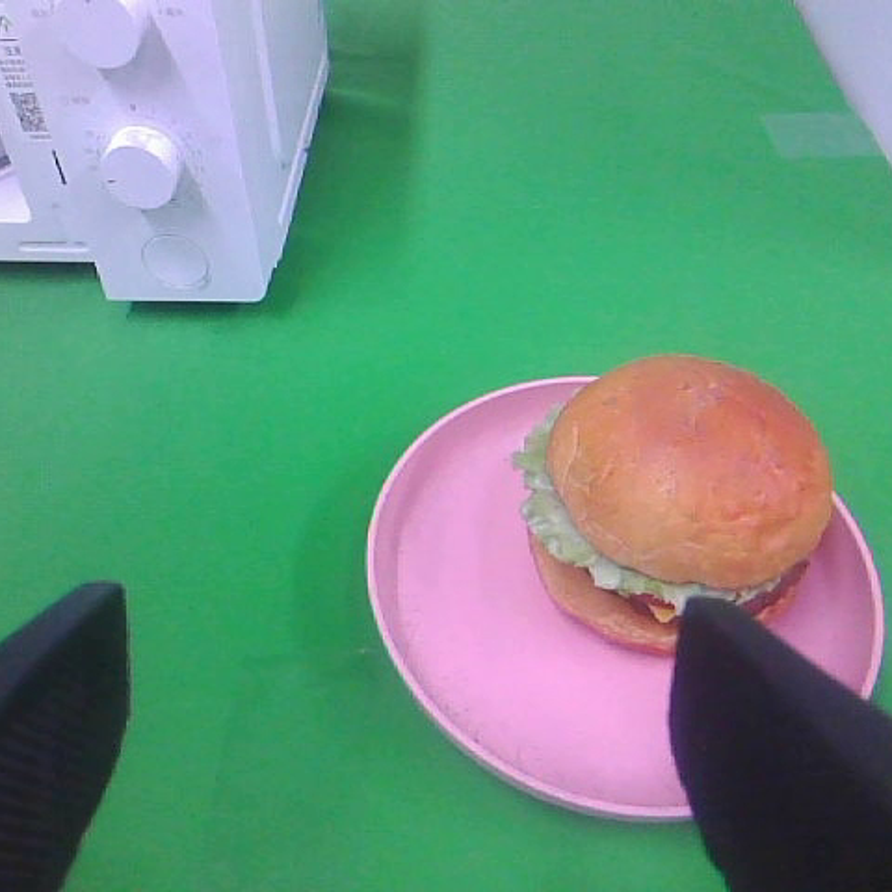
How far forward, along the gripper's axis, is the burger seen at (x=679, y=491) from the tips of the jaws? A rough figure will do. 180 mm
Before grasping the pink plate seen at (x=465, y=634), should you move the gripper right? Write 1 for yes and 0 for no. 1
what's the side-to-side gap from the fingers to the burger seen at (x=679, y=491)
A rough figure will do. Right by 87 mm
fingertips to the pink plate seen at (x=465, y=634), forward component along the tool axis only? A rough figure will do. 221 mm
